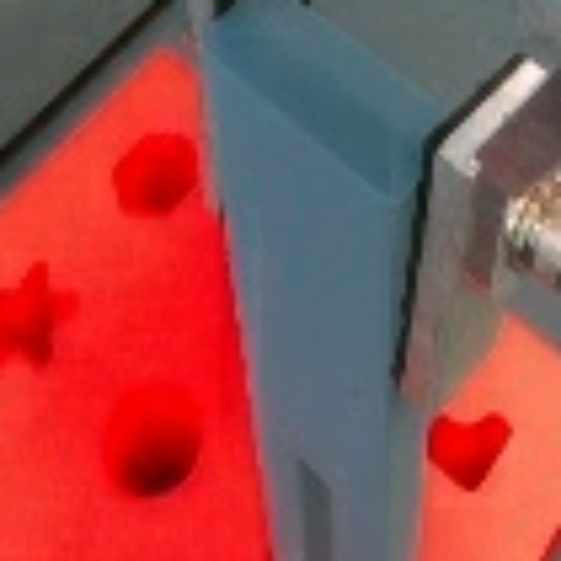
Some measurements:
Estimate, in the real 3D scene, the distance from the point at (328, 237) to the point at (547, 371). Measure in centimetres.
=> 18.9 cm
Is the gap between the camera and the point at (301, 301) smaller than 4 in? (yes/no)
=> No
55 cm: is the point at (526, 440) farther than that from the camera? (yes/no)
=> No
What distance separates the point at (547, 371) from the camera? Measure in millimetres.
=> 295 mm
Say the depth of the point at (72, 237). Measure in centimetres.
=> 33.3 cm
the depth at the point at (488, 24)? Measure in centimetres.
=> 46.3 cm
